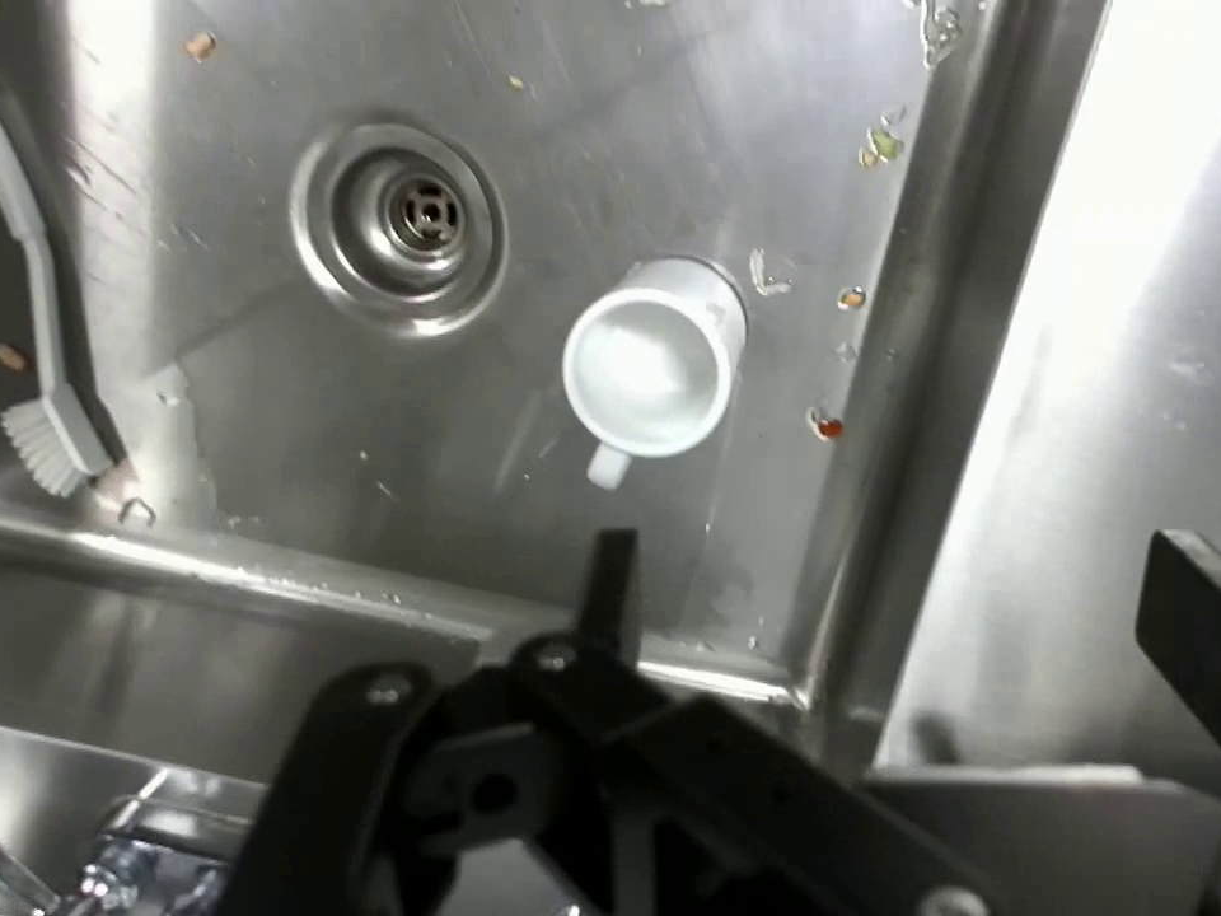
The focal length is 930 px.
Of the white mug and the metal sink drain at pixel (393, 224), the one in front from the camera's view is the white mug.
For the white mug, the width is 8.7 cm.
